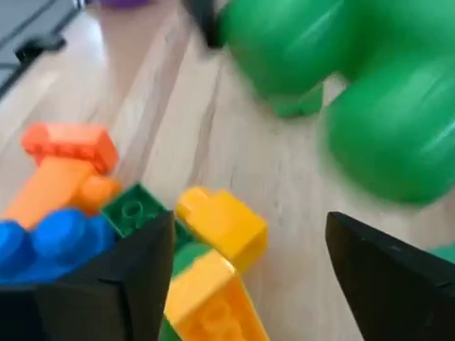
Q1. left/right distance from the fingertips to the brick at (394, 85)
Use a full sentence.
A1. To be in line with the brick at (394, 85), the fingertips should slide 1.9 cm to the right.

